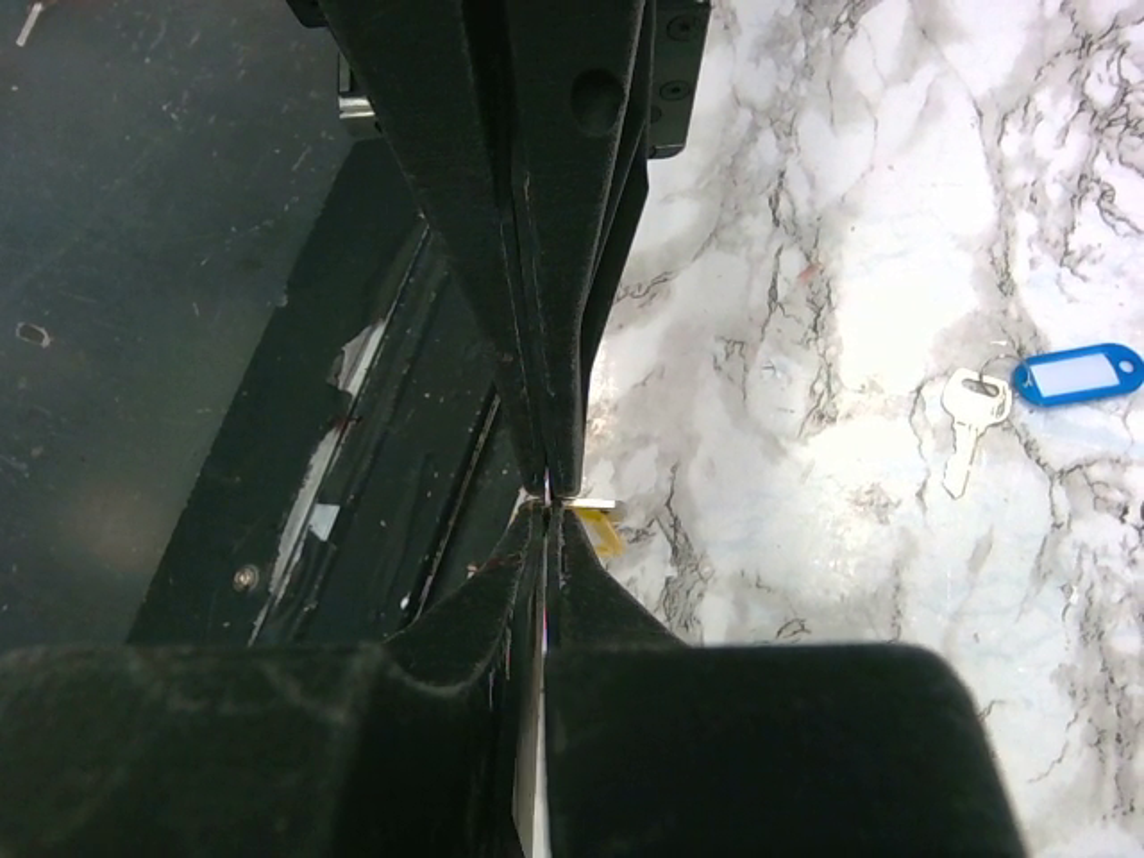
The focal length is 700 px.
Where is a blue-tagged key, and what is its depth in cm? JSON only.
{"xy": [1085, 374], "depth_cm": 27.7}
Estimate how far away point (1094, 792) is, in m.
0.240
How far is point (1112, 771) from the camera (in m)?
0.240
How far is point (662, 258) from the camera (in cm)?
32.7
